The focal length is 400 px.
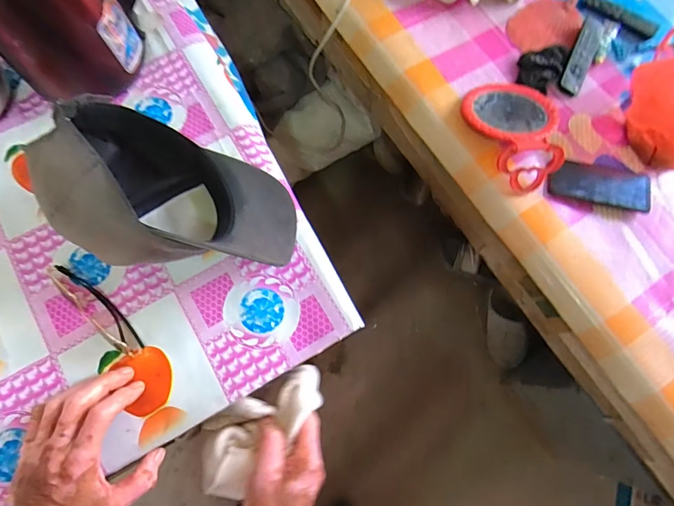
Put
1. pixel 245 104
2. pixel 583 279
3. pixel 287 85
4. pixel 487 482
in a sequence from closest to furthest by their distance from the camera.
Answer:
pixel 245 104, pixel 583 279, pixel 287 85, pixel 487 482

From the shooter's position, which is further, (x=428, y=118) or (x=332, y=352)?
(x=332, y=352)

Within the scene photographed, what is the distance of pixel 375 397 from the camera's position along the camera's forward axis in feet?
3.901

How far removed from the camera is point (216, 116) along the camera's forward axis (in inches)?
20.71

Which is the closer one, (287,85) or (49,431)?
(49,431)

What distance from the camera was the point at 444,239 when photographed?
4.139 ft

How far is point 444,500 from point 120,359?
43.27 inches

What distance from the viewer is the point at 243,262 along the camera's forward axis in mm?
472

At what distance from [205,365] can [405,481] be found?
38.22 inches

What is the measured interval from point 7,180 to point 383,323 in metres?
0.966

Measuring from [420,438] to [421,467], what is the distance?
84 mm

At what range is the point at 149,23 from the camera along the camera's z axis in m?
0.543

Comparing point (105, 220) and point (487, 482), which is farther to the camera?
point (487, 482)

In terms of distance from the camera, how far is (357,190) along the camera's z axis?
1.298 m

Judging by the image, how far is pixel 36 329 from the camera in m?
0.446

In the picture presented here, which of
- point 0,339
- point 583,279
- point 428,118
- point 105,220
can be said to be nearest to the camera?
point 105,220

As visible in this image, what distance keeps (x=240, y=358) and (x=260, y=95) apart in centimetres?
77.8

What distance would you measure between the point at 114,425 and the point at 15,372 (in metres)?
0.130

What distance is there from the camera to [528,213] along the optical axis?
0.677m

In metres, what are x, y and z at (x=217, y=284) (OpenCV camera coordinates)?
(-0.139, 0.037, 0.464)

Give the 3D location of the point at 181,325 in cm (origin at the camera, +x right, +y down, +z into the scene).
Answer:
(-17.7, 8.3, 44.9)

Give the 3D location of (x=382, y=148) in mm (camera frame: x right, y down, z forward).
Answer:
(143, -332, 1295)

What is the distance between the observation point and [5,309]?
1.479 feet
